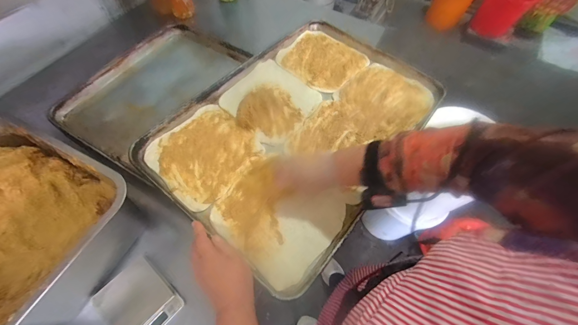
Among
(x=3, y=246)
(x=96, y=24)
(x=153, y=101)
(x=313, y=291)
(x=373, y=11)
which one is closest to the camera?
(x=3, y=246)

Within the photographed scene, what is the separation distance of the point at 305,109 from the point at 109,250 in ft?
1.529

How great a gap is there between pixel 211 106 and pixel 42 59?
575mm

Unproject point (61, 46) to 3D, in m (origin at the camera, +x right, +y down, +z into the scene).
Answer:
(-0.677, -0.345, 0.771)

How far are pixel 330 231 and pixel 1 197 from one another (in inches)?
21.71

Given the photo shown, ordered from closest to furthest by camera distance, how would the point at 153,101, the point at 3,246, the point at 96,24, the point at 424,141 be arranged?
the point at 424,141 → the point at 3,246 → the point at 153,101 → the point at 96,24

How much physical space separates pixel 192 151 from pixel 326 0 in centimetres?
142.2

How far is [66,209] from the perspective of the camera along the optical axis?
45.6 cm

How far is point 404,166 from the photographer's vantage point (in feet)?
1.141

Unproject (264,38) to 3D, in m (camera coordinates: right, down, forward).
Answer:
(-0.101, -0.509, 1.066)

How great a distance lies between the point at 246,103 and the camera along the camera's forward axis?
22.09 inches

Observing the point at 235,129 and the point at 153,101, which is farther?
the point at 153,101

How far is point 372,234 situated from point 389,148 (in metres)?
1.091

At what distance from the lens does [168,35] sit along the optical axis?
2.316 ft

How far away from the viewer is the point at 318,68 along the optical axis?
65.1cm

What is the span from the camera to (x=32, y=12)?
68.8cm

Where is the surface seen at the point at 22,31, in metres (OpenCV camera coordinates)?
(-0.698, -0.343, 0.680)

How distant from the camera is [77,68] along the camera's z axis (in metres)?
0.721

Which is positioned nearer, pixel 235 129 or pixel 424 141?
pixel 424 141

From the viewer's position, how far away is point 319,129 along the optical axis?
55.3 centimetres

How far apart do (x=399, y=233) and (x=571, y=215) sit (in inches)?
44.98

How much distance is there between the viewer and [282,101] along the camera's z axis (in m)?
0.583

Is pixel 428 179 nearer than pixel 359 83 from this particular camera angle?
Yes
